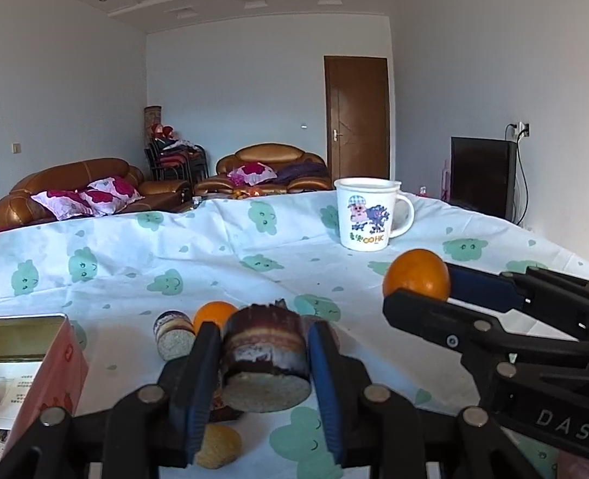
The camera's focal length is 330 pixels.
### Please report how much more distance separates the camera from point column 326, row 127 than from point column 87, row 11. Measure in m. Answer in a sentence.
The front-to-back separation from point column 87, row 11 back to point column 326, row 127 is 1.70 m.

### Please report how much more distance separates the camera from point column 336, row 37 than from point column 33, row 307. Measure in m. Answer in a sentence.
The front-to-back separation from point column 33, row 307 back to point column 336, row 37 is 3.69 m.

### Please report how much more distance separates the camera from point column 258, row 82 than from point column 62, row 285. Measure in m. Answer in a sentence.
The front-to-back separation from point column 62, row 285 back to point column 258, row 82 is 3.84 m.

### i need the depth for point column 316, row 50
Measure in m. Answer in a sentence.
As far as I can tell, point column 316, row 50 is 4.05 m from the camera.

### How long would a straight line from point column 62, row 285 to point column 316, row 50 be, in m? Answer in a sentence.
The distance from point column 62, row 285 to point column 316, row 50 is 4.60 m.

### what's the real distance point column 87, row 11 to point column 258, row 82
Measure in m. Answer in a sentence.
The distance from point column 87, row 11 to point column 258, row 82 is 2.50 m.

